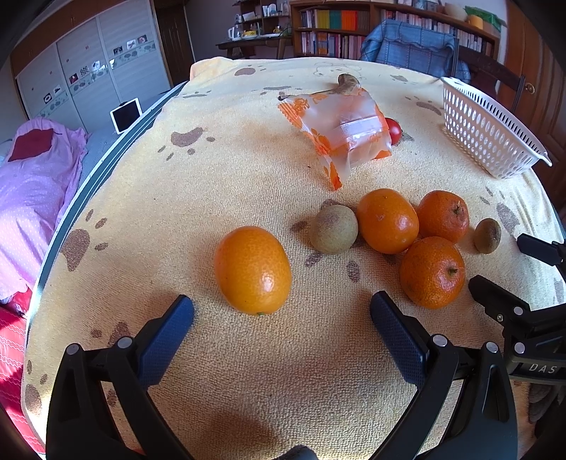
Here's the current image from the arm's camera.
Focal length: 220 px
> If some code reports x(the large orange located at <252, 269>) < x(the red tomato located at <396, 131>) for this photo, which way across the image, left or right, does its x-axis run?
right
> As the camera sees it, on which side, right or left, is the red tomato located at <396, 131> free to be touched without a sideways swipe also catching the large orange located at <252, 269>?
right
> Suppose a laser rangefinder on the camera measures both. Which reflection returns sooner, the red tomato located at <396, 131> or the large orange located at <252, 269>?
the large orange
